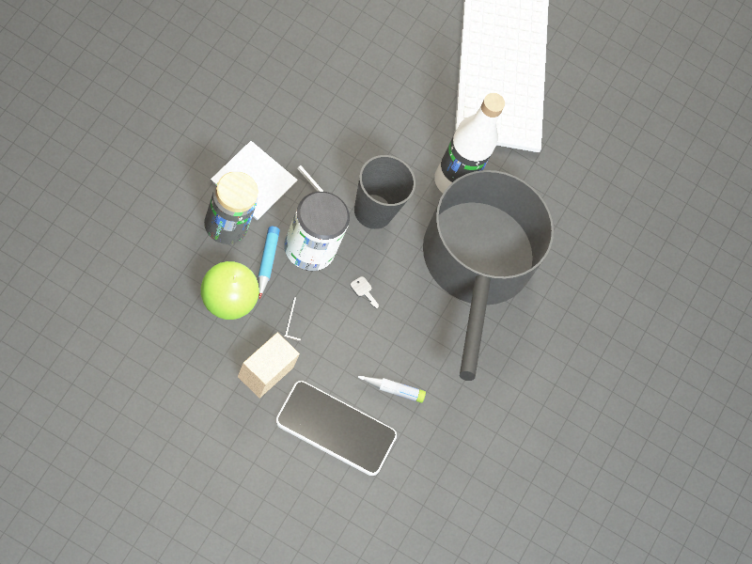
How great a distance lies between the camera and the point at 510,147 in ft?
10.834

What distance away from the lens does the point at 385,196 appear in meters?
3.214

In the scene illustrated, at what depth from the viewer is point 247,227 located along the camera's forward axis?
10.225 feet

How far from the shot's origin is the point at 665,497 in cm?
311.5

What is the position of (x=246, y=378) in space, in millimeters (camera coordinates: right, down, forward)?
(-176, 131, 3038)

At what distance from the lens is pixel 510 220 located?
3248mm

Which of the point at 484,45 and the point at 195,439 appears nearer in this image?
the point at 195,439

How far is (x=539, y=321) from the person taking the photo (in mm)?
3192

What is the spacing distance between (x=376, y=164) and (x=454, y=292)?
0.213 meters

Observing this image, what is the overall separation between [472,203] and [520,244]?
92mm

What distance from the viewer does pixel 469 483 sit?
306.3 centimetres

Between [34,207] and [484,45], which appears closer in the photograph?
[34,207]

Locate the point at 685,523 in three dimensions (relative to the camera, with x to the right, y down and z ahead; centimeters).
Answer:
(43.1, 33.5, 310.6)

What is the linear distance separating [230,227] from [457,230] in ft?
1.136

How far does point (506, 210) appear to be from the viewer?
324.7cm

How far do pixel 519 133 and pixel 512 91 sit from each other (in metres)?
0.072

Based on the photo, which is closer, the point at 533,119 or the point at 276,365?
the point at 276,365

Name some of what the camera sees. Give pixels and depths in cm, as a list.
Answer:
- pot [486,245]: 322.2 cm
- box [268,365]: 301.9 cm
